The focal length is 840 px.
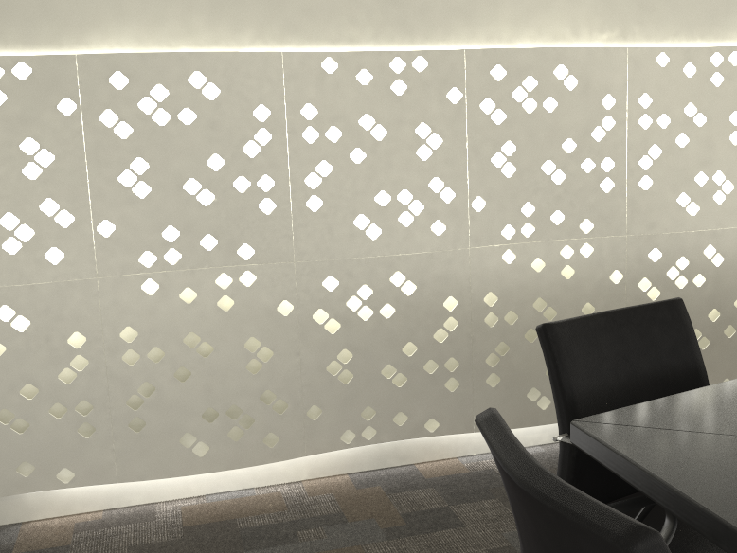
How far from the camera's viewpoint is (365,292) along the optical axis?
2.82 meters

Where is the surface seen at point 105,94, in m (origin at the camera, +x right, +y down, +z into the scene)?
(-0.76, -0.53, 2.46)

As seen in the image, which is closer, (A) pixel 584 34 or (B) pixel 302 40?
(B) pixel 302 40

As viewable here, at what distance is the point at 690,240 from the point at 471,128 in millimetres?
935

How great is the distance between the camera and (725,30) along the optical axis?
3011 mm

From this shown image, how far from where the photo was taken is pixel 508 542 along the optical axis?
2365mm

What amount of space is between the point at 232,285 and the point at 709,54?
6.10ft

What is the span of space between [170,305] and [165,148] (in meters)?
0.48

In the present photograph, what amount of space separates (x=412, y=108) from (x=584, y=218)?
74 centimetres

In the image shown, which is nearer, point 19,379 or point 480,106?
point 19,379

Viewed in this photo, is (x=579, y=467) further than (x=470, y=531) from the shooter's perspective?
No

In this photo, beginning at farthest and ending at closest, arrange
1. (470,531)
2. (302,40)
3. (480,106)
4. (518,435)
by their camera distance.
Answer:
(518,435), (480,106), (302,40), (470,531)

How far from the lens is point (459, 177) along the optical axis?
278 cm

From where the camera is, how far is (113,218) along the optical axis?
252 cm

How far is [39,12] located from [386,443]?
5.73ft

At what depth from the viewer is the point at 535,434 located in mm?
3063

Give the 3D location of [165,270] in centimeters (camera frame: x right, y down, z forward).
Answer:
(-63, -2, 260)

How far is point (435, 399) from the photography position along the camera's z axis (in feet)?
9.46

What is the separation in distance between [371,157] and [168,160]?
0.63 m

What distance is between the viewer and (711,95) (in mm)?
2980

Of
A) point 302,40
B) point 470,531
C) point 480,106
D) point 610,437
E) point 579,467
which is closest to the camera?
point 610,437

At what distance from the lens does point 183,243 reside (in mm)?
2598

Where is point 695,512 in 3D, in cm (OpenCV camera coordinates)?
(43, 31, 109)
